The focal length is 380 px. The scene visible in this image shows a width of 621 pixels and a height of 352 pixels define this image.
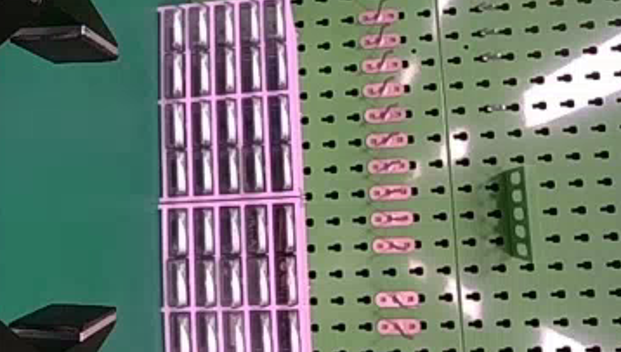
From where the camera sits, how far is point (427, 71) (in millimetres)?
738

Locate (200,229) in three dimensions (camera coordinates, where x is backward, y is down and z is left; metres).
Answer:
(-0.578, 0.085, 0.173)

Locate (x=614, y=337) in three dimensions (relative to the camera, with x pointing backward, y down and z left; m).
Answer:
(-0.674, 0.284, -0.534)

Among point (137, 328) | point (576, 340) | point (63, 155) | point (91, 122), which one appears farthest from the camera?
point (576, 340)

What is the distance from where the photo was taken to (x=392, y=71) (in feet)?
2.430

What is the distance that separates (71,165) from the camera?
0.397m

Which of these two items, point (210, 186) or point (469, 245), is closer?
point (210, 186)

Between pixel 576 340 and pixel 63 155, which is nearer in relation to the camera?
pixel 63 155

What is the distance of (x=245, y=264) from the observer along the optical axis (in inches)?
22.19

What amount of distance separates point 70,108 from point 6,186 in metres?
0.122

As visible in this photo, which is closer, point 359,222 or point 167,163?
point 167,163

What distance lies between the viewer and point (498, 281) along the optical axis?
69.3cm

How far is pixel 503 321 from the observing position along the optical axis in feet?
2.275

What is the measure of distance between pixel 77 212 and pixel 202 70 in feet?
0.993

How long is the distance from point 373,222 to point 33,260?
0.535 m

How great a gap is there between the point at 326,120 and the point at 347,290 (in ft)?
1.091

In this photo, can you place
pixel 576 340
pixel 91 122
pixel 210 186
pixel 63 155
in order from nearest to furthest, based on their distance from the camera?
pixel 63 155, pixel 91 122, pixel 210 186, pixel 576 340

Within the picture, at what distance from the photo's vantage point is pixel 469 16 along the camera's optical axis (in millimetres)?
745

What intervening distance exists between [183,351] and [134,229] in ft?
0.680

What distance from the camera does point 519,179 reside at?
661mm

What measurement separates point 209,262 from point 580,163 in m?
0.684

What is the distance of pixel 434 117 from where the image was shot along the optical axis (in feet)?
2.392

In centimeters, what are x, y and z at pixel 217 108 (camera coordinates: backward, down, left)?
(-59.6, -10.8, 15.0)
